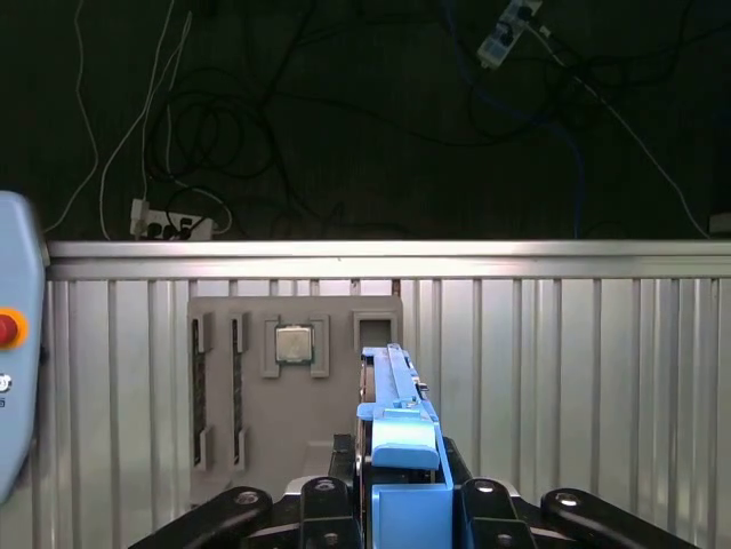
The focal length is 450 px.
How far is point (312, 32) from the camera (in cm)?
126.4
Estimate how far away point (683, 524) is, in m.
0.453
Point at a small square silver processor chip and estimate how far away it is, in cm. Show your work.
Location: (292, 337)
Opposite edges: (275, 344), (312, 344)
Size in the image = 312 - 275 = 37 px
True size ~ 3.4 cm
Distance from the camera = focal length * true size / size in the image = 450 * 3.4 / 37 = 41.4 cm
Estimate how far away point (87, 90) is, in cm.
127.1
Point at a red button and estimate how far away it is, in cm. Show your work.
Location: (8, 326)
Opposite edges: (9, 316), (9, 344)
Size in the image = 344 - 316 = 28 px
True size ~ 2.5 cm
Distance from the camera = focal length * true size / size in the image = 450 * 2.5 / 28 = 40.2 cm
